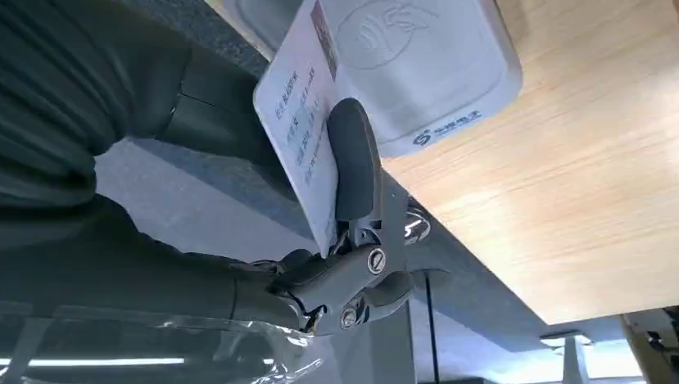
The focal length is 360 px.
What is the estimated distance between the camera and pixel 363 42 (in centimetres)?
14.3

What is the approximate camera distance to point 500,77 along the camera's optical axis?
0.157 meters

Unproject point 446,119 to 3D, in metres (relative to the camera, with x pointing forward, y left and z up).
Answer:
(0.177, -0.054, 0.036)

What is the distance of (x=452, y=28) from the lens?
138mm

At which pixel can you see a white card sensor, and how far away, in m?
(418, 70), 0.154 m

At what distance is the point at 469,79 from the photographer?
0.157m

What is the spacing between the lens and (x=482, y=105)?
169mm

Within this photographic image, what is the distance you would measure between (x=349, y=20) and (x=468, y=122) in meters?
0.081

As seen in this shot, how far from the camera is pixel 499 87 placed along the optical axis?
161 mm

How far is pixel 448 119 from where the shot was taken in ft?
0.582

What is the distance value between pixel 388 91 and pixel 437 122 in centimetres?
3.3

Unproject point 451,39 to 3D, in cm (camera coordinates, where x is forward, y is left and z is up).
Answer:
(14.2, -4.5, 6.1)

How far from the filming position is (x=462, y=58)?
14.9cm
